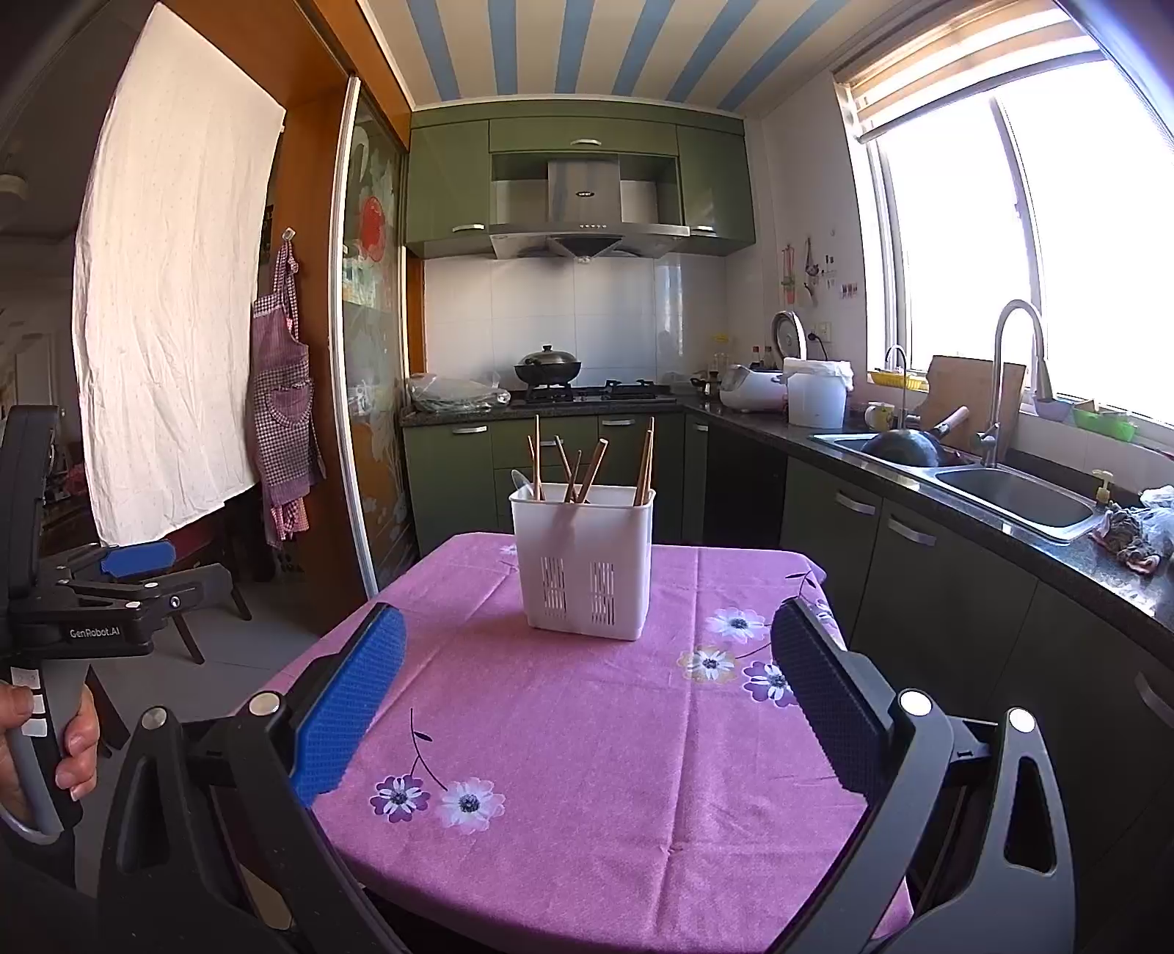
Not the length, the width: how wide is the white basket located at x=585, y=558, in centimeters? My estimate is 14.1 centimeters.
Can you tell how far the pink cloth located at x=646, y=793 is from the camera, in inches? Its depth is about 11.0 inches.
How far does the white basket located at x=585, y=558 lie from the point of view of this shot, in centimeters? The depth is 45.6 centimeters.
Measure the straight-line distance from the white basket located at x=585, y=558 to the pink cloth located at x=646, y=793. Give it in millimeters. I get 241 millimeters.
